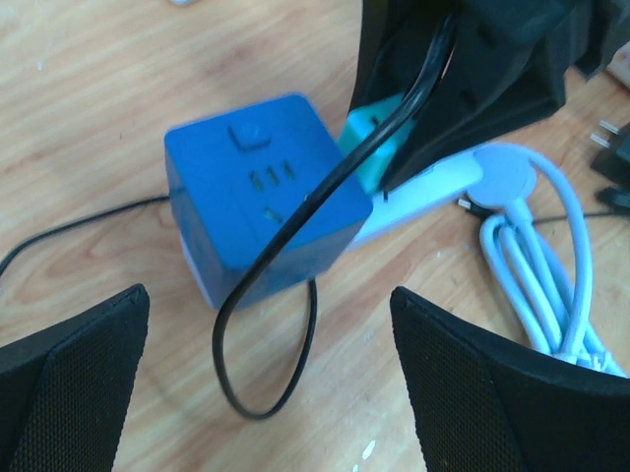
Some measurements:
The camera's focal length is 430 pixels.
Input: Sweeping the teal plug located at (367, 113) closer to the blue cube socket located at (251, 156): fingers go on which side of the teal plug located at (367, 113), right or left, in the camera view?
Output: Right
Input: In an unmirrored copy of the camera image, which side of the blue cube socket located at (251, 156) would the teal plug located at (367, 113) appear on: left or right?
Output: Right
